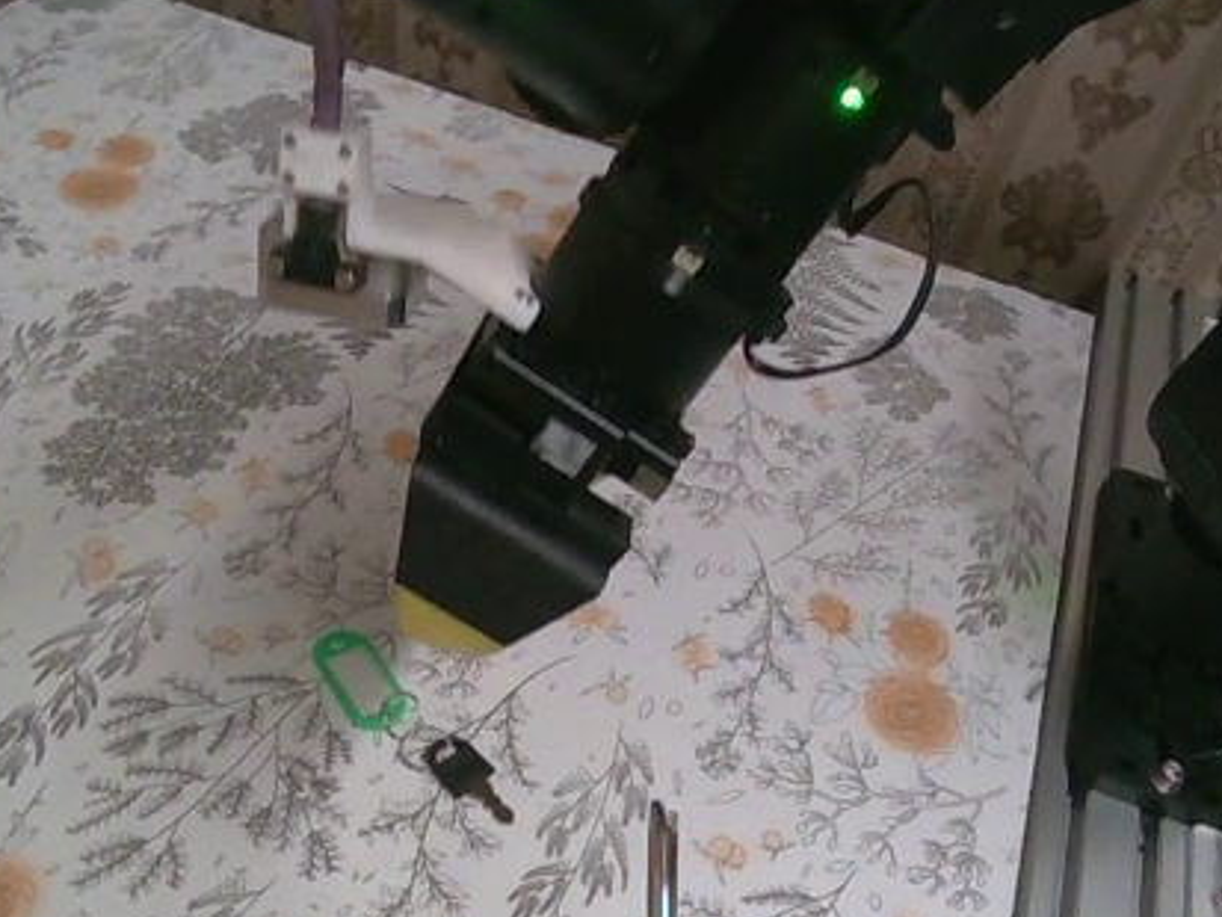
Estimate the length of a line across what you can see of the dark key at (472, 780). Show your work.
True span ≈ 4.0 cm
Edge pixels: (435, 743), (512, 820)
Span in the image = √((512 − 435)² + (820 − 743)²) = 109 px
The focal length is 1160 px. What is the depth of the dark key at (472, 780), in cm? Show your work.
Depth = focal length × true span / span in the image = 1160 × 4.0 / 109 = 42.6 cm
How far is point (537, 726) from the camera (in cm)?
43.4
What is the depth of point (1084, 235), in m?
0.723
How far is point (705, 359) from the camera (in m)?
0.298
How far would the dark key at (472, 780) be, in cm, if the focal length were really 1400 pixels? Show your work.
Depth = focal length × true span / span in the image = 1400 × 4.0 / 109 = 51.4 cm
